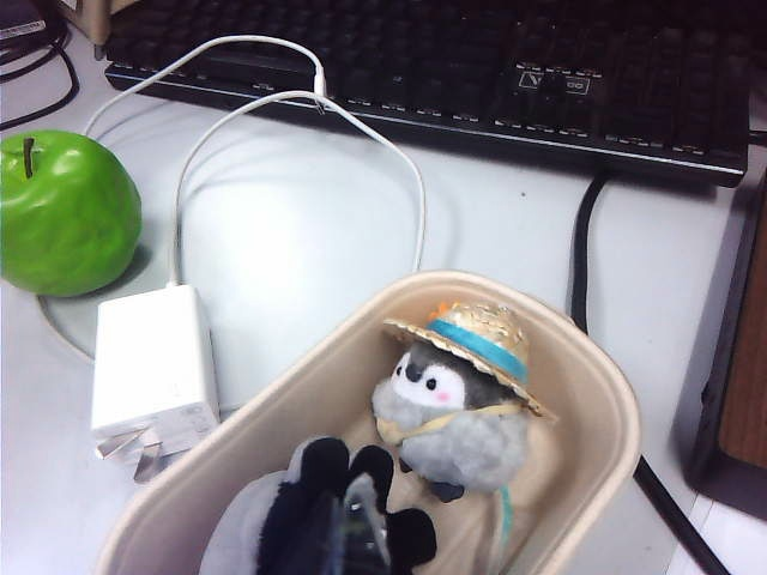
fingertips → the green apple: 0.22m
